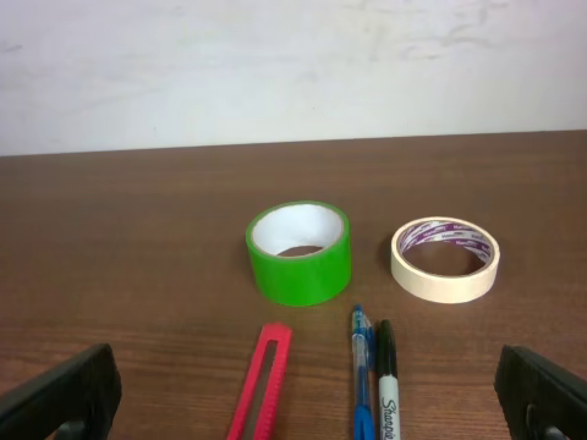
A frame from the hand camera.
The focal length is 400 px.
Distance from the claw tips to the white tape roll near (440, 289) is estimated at 248 millimeters.
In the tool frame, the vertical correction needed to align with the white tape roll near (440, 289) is 113 millimeters down.
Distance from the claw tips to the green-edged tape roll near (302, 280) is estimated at 228 millimeters.
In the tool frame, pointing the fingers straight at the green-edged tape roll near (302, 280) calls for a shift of 8 millimeters to the left and 108 millimeters down.
